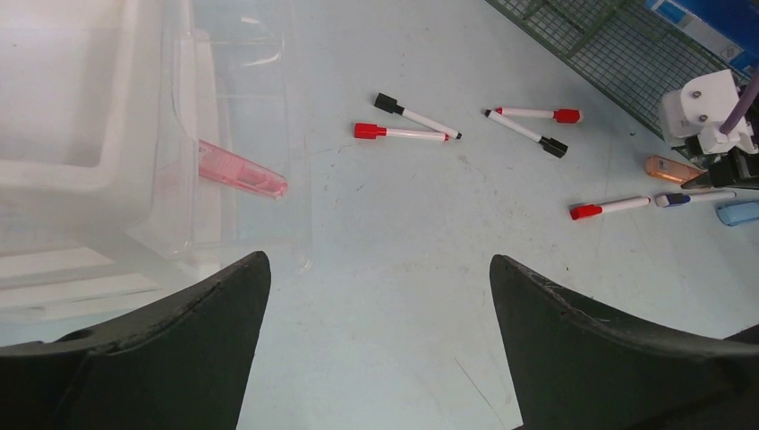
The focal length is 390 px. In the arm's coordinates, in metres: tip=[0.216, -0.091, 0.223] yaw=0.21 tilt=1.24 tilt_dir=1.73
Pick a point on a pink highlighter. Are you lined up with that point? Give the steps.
Pink highlighter: pixel (225, 167)
Going straight down, the gripper lands at: (343, 319)
Offset right in the image: about -0.097 m
Offset up in the image: about 0.099 m
Image right, in the arm's axes = (cos(yaw), sin(yaw)) = (cos(0.21), sin(0.21)) = (0.978, 0.208)
Image up, in the arm's axes = (-sin(yaw), cos(yaw)) = (-0.208, 0.978)
Move = offset right * image right + offset up * image up = -0.097 * (0.978, 0.208) + 0.099 * (-0.208, 0.978) = (-0.115, 0.077) m
Target = tip + move = (0.216, -0.091) + (-0.115, 0.077) = (0.101, -0.014) m
Length of the move = sqrt((-0.115)^2 + 0.077^2) = 0.138 m
Lined up (within 0.02 m)? 0.138 >= 0.02, so no
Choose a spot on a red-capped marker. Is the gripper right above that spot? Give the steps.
Red-capped marker: pixel (586, 210)
Going straight down, the gripper lands at: (343, 319)
Offset right in the image: about 0.262 m
Offset up in the image: about 0.116 m
Image right, in the arm's axes = (cos(yaw), sin(yaw)) = (cos(0.21), sin(0.21)) = (0.978, 0.208)
Image up, in the arm's axes = (-sin(yaw), cos(yaw)) = (-0.208, 0.978)
Move = offset right * image right + offset up * image up = 0.262 * (0.978, 0.208) + 0.116 * (-0.208, 0.978) = (0.232, 0.168) m
Target = tip + move = (0.216, -0.091) + (0.232, 0.168) = (0.448, 0.077) m
Length of the move = sqrt(0.232^2 + 0.168^2) = 0.286 m
Lined up (within 0.02 m)? 0.286 >= 0.02, so no
